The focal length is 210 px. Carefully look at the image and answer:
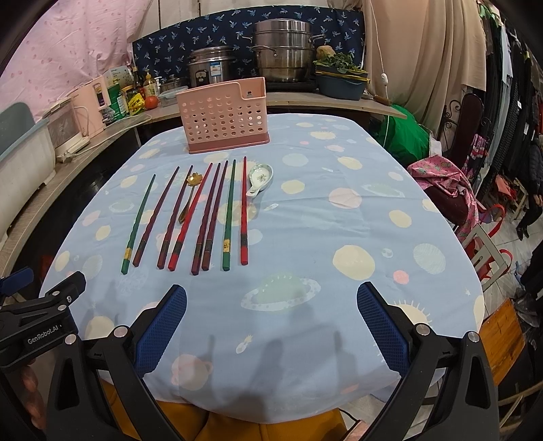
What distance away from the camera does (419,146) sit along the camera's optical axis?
0.787 m

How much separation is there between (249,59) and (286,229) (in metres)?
1.241

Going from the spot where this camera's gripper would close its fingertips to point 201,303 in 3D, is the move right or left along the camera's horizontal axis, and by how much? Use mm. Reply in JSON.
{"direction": "left", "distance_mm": 71}

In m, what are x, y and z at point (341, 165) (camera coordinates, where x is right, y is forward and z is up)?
(0.122, 0.353, 0.112)

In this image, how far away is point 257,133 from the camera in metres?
0.419

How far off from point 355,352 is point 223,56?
1153 millimetres

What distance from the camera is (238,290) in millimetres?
197

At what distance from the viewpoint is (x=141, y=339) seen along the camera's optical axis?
2.47 inches

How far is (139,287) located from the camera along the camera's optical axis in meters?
0.198

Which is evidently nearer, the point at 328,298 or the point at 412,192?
the point at 328,298

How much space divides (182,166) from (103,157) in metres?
0.521

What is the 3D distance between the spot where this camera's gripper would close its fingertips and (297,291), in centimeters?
7.3

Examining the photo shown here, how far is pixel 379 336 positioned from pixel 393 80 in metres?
1.369

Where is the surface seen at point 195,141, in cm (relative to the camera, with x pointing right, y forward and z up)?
(-17.2, 41.6, 19.0)

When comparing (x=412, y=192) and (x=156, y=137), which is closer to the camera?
(x=412, y=192)

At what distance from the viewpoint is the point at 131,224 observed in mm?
274

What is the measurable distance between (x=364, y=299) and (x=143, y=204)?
1.145ft

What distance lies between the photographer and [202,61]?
723mm

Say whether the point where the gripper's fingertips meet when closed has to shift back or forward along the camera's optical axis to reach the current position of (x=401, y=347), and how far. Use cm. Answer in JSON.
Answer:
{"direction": "back", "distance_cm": 6.8}

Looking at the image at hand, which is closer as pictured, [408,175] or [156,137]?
[408,175]

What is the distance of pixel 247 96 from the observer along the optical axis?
0.403m

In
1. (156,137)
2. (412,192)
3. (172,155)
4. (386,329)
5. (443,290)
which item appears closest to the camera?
(386,329)

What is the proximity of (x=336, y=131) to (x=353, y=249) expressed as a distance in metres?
0.388

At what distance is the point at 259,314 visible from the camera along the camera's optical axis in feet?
0.586

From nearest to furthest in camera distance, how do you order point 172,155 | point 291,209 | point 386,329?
point 386,329 → point 291,209 → point 172,155

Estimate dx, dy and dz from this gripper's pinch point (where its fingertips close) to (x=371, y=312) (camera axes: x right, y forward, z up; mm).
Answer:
(50, -35, -8)

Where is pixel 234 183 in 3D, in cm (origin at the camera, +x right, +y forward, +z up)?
(-6.1, 32.9, 7.1)
